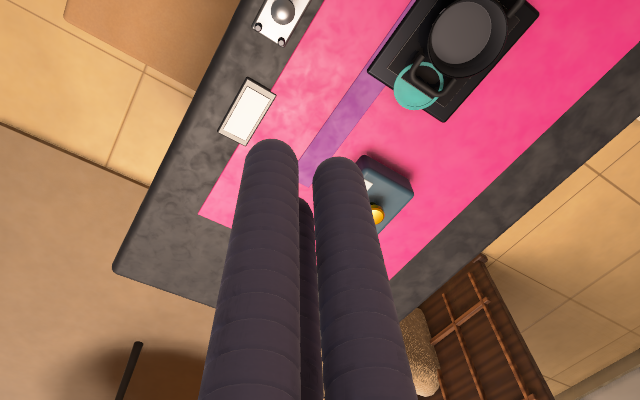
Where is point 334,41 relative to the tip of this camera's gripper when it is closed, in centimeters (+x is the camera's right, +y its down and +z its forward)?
(3.0, -24.2, 50.1)

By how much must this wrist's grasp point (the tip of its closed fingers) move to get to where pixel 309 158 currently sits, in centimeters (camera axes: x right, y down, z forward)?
(-1.3, -7.0, 62.2)

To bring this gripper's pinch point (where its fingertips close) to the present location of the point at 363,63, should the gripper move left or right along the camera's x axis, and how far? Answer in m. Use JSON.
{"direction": "right", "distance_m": 0.078}

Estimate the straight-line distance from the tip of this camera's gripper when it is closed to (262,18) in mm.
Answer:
549

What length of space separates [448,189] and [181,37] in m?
0.774

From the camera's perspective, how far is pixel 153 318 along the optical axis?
2164 mm

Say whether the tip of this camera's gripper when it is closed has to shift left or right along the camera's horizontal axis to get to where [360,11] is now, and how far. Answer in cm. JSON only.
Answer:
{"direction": "right", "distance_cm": 6.9}

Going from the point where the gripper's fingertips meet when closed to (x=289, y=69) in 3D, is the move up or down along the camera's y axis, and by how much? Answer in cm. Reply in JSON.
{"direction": "up", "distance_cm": 20.5}

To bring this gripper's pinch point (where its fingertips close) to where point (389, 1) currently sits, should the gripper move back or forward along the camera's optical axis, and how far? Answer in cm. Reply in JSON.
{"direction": "forward", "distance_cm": 47.1}

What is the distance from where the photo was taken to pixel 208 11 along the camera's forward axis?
1.022m

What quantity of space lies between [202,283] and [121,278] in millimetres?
1239

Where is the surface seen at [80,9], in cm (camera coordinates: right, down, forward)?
(-59.3, -47.2, 100.6)

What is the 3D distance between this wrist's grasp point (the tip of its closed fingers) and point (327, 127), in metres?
0.598

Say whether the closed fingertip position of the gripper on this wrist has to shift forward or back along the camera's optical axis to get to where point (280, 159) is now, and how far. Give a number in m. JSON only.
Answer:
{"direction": "back", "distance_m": 0.025}

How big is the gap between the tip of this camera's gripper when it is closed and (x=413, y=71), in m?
0.561

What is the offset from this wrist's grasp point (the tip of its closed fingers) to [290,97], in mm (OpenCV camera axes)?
(-43, -167, 553)

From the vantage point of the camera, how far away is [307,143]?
747 mm

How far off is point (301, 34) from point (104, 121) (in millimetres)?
1176

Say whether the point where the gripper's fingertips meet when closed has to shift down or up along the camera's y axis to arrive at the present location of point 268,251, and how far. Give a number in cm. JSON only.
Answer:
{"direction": "down", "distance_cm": 1.9}

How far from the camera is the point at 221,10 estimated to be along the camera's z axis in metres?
1.022
